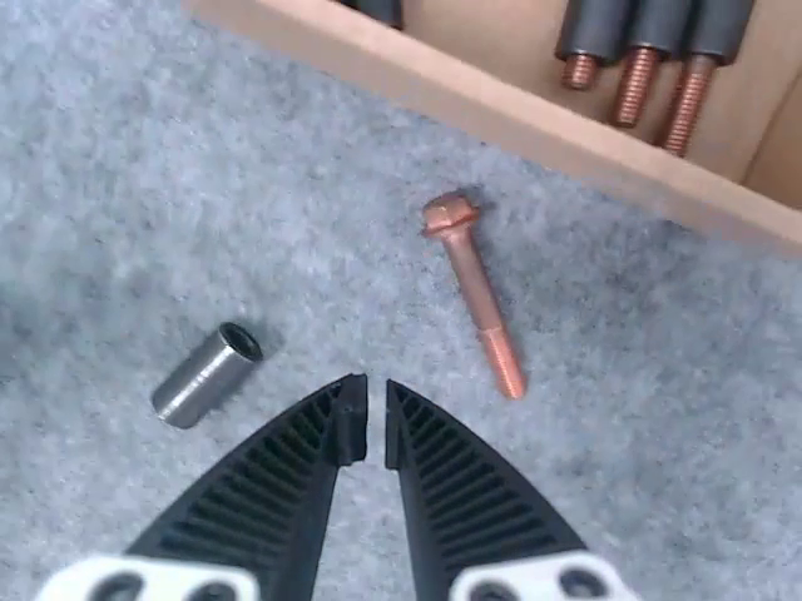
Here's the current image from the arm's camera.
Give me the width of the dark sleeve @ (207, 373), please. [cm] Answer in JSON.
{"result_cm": 1.7}
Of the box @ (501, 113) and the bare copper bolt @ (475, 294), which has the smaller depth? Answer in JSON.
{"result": "box"}
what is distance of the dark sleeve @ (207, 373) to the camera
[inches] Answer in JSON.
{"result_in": 7.0}
